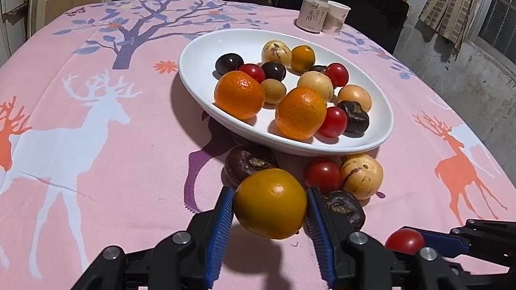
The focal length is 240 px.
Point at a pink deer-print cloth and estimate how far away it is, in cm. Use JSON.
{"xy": [116, 156], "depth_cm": 16.3}
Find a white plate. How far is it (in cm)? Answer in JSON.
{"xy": [196, 64], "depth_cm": 25.3}
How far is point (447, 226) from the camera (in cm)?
18.8
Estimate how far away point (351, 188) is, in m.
0.18
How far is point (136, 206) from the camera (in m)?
0.14
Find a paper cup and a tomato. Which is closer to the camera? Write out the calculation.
Paper cup: pixel (338, 11), depth ≈ 52.3 cm
Tomato: pixel (335, 121), depth ≈ 21.7 cm
Depths: 21.7 < 52.3
Closer to the camera: tomato
